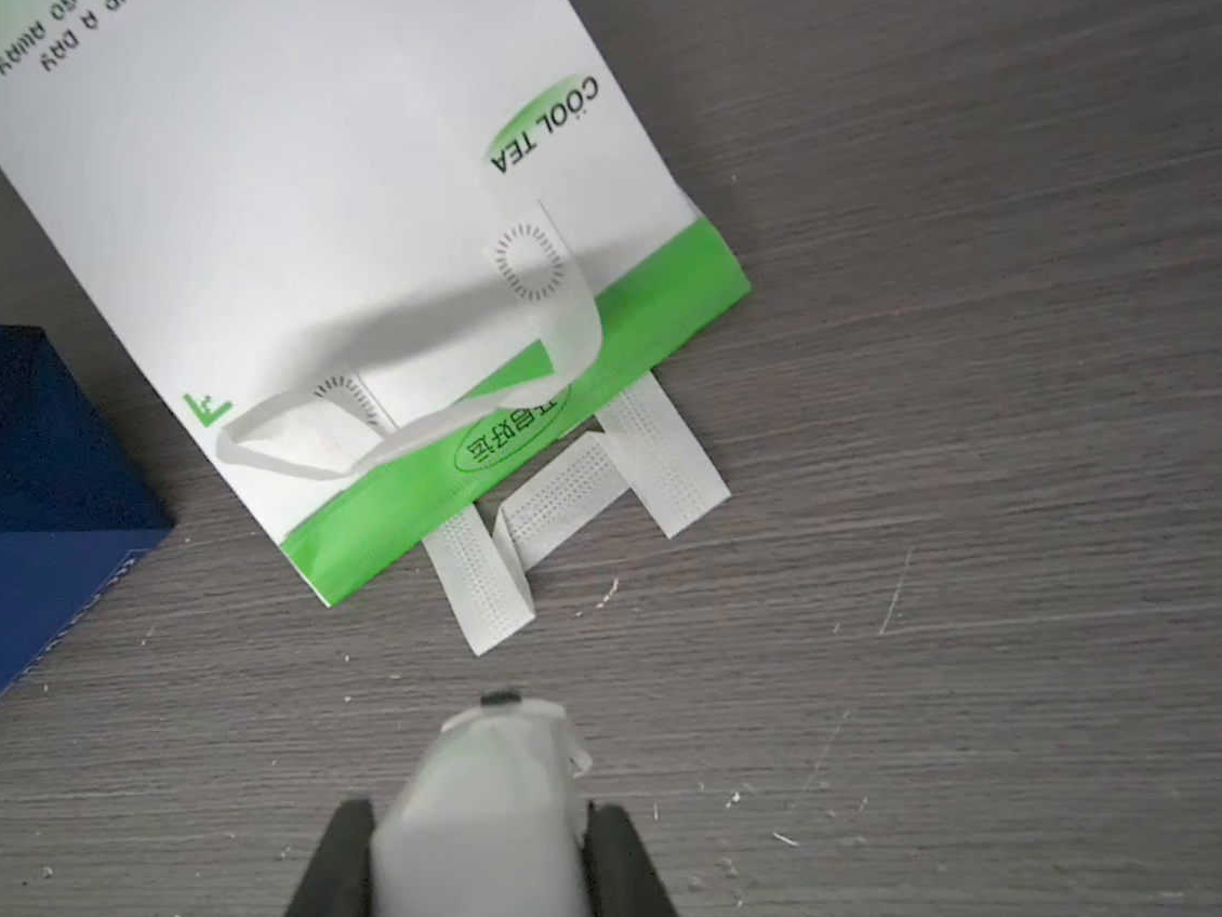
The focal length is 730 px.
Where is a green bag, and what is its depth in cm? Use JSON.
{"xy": [290, 165], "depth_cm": 25.5}
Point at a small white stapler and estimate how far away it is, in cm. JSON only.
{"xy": [478, 906], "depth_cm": 7.5}
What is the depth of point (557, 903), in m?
0.075
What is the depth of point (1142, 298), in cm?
22.8
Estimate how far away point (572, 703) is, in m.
0.259
